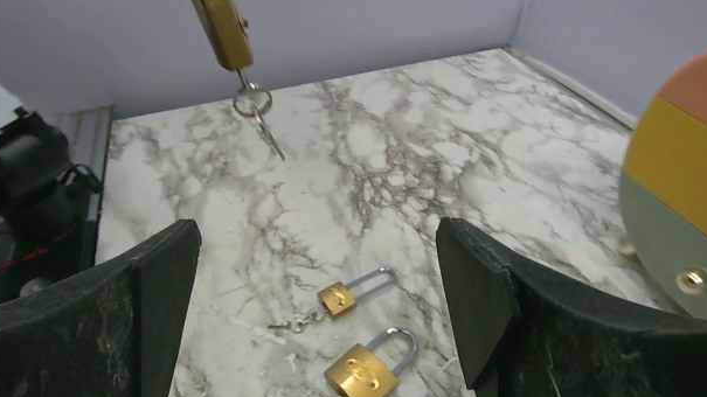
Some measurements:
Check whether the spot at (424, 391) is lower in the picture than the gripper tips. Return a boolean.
True
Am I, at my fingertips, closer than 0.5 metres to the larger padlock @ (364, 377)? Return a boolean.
True
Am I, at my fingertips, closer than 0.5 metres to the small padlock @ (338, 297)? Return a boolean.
True
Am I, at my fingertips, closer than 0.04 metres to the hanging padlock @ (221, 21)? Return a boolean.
False
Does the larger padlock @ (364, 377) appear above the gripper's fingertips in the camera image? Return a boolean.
False
